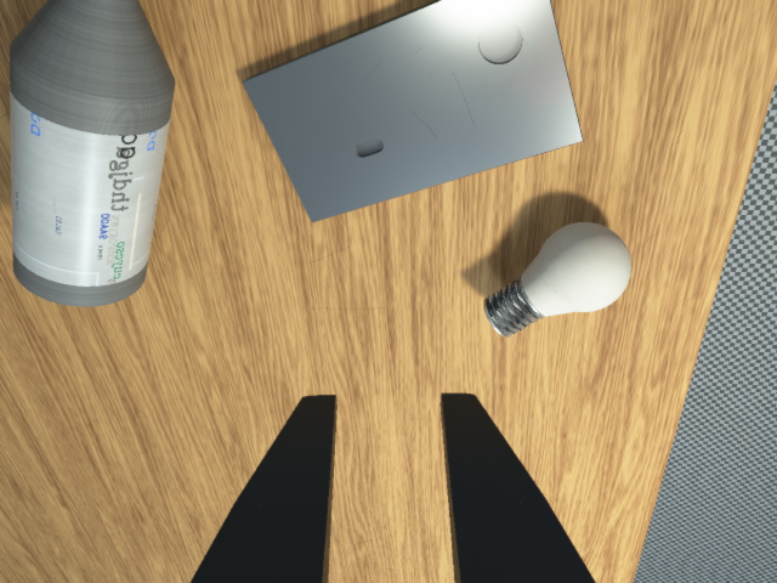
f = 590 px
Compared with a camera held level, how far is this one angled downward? 55 deg
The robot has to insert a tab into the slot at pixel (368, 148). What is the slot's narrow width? 8 millimetres
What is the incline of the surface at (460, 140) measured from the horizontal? 0 deg
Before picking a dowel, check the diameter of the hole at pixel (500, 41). 19 millimetres
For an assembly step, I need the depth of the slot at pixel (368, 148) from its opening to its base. 4 millimetres
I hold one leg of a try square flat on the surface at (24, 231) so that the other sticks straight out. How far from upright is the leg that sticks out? 23 deg
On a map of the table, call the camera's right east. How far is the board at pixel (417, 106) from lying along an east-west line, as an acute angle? 22 deg
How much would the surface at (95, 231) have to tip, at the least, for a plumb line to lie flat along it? 53 deg
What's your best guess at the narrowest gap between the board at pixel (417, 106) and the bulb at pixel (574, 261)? 39 millimetres
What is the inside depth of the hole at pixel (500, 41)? 4 millimetres
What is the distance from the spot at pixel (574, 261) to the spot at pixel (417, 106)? 107 millimetres
